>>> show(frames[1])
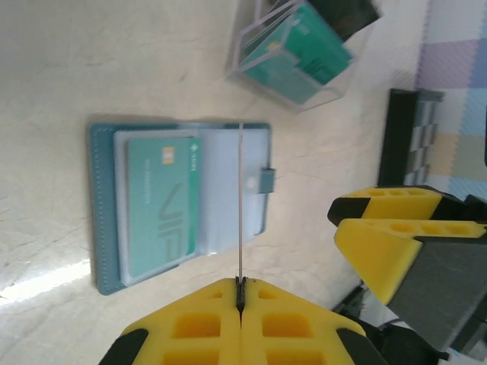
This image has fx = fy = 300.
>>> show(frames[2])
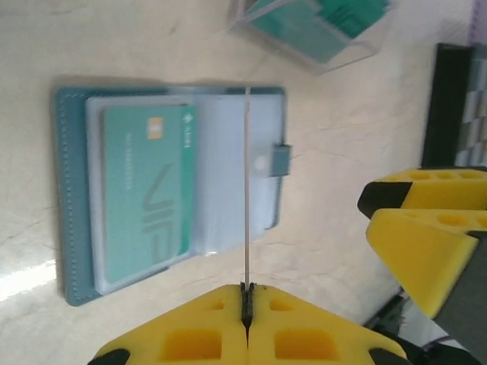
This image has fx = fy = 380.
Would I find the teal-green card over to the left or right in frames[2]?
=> Left.
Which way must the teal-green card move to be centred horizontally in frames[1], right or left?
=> Right.
